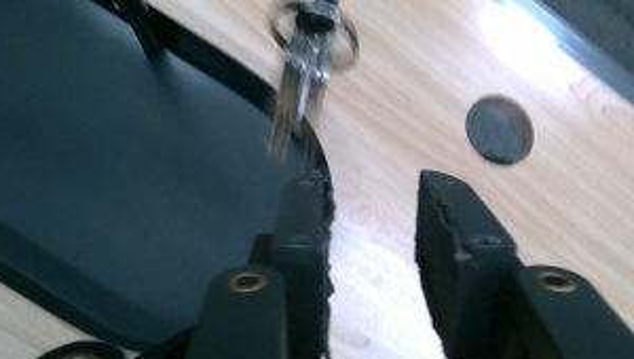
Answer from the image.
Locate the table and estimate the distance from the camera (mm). column 565, row 208, 292 millimetres
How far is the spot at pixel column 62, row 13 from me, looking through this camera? About 273 millimetres.
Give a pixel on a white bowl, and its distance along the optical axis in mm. No white bowl in view.
